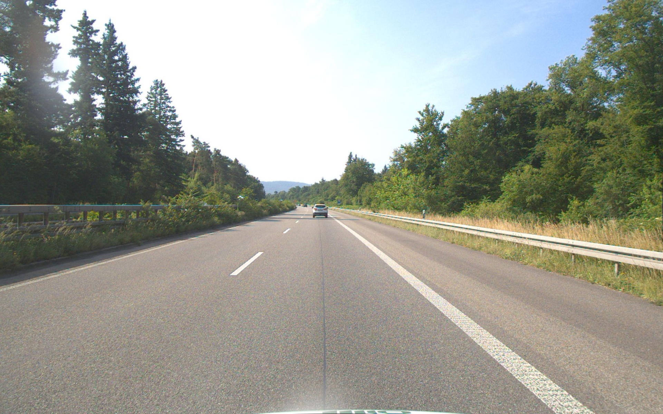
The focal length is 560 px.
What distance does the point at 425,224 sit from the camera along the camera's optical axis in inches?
1324

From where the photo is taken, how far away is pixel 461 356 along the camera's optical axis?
582cm

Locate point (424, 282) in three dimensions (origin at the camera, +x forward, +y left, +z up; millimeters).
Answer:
(11575, -1812, -1554)

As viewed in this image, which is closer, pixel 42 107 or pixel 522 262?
pixel 522 262

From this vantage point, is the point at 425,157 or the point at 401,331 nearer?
the point at 401,331

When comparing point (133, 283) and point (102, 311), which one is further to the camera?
point (133, 283)

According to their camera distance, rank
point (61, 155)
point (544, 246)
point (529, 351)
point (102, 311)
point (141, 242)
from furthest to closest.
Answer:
point (61, 155) → point (141, 242) → point (544, 246) → point (102, 311) → point (529, 351)

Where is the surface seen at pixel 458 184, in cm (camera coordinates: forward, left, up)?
(7101, -1548, 232)

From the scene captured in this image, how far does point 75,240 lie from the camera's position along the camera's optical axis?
15.3 meters

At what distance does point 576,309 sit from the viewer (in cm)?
862

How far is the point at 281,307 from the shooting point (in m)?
8.58

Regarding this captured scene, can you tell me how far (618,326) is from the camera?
7.42 meters

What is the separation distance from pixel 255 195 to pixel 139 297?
5202cm

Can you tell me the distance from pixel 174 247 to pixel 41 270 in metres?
7.25

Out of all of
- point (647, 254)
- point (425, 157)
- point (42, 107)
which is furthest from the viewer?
point (425, 157)

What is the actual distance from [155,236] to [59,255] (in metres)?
8.36

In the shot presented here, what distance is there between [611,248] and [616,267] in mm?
384

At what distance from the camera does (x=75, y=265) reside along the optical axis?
45.8 ft

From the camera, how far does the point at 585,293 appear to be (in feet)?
33.8

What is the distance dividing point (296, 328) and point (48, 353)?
2.79m

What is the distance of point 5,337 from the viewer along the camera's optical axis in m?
6.49

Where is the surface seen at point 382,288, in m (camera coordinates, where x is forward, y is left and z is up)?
(10.75, -0.87, -1.55)

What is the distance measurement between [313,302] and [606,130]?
5909 cm
